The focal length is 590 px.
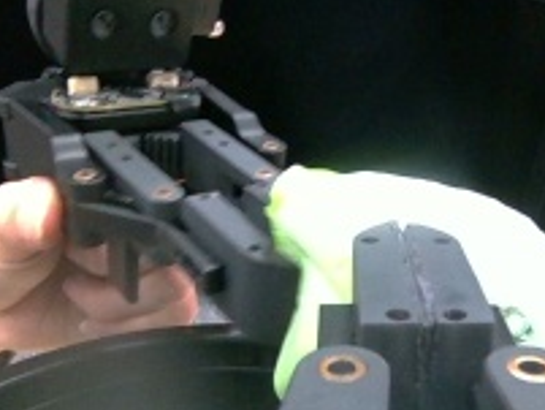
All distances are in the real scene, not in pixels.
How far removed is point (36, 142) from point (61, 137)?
0.039 ft

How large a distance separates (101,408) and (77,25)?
13.3cm

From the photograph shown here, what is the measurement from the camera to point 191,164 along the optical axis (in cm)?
20.2

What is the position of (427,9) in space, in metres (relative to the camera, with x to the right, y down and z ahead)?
(0.380, -0.478, 1.425)

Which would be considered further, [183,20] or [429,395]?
[183,20]

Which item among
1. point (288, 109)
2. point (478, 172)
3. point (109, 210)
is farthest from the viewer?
point (478, 172)

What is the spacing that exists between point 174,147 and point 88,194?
47 mm

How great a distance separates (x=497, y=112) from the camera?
64.06 inches

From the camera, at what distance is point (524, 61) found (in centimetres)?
155.0

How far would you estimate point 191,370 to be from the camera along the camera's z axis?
229 millimetres

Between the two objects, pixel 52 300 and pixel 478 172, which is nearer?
pixel 52 300

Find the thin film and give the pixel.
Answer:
[532, 278]

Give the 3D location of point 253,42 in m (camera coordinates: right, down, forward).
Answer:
(-0.036, -0.354, 1.320)

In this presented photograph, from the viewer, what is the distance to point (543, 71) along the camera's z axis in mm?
1539

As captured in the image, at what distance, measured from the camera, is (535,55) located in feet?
5.03

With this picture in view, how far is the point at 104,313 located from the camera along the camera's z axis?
0.752ft

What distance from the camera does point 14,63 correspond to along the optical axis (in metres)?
1.20

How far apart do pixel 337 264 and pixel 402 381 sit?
0.169 feet
